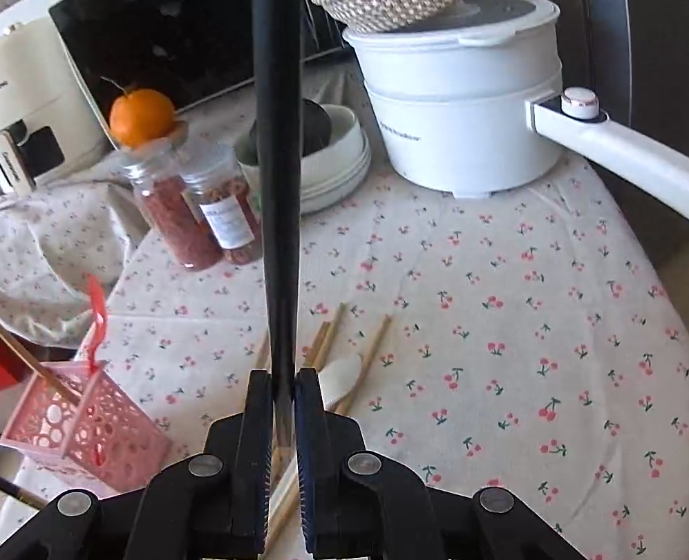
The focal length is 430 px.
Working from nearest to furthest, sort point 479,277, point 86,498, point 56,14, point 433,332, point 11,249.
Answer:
1. point 86,498
2. point 433,332
3. point 479,277
4. point 56,14
5. point 11,249

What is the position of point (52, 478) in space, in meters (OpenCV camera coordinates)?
(-0.257, 0.184, 0.289)

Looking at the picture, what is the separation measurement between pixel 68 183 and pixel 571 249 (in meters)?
0.705

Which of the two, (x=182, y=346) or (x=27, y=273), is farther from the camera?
(x=27, y=273)

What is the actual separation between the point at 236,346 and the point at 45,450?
19.4cm

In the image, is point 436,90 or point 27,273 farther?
point 27,273

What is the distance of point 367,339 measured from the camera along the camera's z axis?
33.9cm

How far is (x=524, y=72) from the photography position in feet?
1.058

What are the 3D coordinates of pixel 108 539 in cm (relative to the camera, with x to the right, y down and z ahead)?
(-4.1, 4.9, 5.9)

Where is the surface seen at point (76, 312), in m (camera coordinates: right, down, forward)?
(-0.490, 0.063, 0.672)

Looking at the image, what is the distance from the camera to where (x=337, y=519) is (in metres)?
0.067

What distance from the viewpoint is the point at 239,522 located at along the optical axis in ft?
0.213

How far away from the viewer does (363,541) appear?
67mm

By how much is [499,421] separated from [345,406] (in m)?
0.109

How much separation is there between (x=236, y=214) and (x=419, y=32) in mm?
251

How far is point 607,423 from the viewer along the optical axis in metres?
0.231

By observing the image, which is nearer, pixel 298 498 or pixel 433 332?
pixel 298 498

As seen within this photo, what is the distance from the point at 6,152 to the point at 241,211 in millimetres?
429

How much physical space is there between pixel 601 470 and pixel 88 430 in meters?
0.321

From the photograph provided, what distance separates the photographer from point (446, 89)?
1.127 feet

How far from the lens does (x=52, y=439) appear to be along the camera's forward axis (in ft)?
0.819

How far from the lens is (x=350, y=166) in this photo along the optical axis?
0.454 metres

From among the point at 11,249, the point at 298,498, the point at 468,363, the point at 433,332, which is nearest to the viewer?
the point at 298,498
